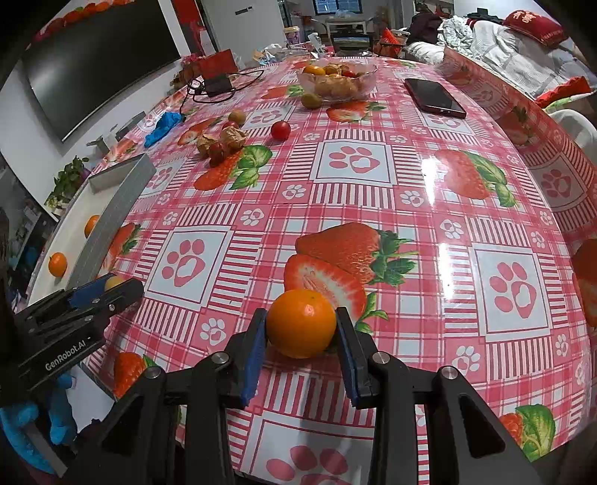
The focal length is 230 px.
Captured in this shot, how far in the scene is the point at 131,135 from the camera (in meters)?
0.387

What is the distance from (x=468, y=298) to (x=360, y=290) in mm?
73

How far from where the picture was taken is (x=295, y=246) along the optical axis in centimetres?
15.8

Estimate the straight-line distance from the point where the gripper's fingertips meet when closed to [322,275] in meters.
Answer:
0.030

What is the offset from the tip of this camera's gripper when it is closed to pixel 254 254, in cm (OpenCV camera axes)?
(-3.4, -3.6, 3.2)

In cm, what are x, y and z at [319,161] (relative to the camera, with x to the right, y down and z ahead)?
(1.8, -8.8, 20.5)

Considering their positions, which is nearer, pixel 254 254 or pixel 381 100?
pixel 254 254

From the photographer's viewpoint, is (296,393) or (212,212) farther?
(212,212)

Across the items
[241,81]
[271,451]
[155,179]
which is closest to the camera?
[271,451]

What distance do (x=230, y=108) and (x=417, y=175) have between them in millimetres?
351

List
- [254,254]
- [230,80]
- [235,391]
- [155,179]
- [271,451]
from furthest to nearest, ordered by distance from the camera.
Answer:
[230,80]
[155,179]
[254,254]
[271,451]
[235,391]

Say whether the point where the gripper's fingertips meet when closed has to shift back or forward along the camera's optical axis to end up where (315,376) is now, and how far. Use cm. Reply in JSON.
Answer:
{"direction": "back", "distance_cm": 1.8}

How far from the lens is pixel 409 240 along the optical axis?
14.6cm

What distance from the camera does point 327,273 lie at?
5.65 inches

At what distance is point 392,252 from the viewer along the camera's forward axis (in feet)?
0.470

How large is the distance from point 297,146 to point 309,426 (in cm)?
24.5

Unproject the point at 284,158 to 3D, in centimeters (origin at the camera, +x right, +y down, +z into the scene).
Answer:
(-1.6, -9.7, 21.9)

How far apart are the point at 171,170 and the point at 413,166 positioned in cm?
29.2

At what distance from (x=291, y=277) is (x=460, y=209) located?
0.474 feet

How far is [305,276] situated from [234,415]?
97 millimetres

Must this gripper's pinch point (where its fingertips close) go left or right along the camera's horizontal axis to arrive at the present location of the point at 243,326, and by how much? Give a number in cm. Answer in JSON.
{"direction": "left", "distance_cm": 3.6}

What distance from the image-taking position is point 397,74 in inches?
13.86

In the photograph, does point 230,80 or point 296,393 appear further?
point 230,80

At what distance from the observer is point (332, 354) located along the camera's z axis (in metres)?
0.116

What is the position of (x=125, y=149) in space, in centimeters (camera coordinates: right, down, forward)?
(-40.5, -24.5, 37.6)

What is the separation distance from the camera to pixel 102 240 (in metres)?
0.196

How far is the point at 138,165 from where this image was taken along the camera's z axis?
238mm
